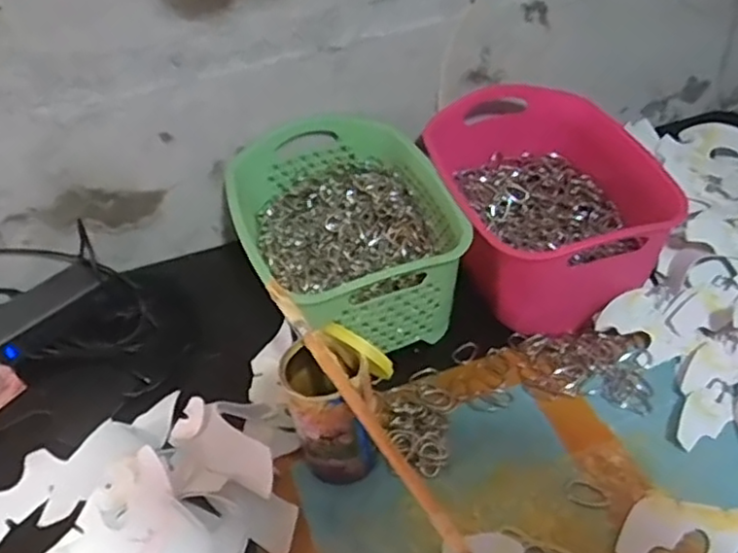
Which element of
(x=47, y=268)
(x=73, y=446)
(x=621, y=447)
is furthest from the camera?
(x=47, y=268)

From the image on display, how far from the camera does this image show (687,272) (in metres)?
0.655

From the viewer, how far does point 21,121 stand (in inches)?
25.73

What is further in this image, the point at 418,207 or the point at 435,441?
the point at 418,207

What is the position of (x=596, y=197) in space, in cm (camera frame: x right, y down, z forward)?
(25.4, -8.8, 73.5)

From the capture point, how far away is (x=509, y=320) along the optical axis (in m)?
0.650

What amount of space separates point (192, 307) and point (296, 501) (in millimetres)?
279

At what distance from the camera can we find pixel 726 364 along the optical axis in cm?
58.5

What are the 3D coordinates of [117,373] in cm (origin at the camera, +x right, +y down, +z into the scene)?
(-24.5, 9.5, 65.6)

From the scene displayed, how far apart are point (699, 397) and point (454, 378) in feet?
0.713

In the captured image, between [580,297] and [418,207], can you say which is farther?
[418,207]

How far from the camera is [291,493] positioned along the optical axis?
1.793 feet

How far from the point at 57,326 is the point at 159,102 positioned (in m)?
0.249

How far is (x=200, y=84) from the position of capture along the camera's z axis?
685 mm

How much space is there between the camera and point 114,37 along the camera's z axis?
631mm

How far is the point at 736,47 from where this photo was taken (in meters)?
0.936

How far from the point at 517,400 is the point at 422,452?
106 millimetres

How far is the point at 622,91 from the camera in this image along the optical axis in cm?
89.6

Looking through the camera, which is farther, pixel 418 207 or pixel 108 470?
pixel 418 207

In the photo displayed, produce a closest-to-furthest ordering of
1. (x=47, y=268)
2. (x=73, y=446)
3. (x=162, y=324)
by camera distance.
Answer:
1. (x=73, y=446)
2. (x=162, y=324)
3. (x=47, y=268)

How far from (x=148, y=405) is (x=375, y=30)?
1.463 ft

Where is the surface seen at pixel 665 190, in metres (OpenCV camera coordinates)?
(0.287, -0.083, 0.634)

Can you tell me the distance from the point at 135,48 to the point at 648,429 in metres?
0.579
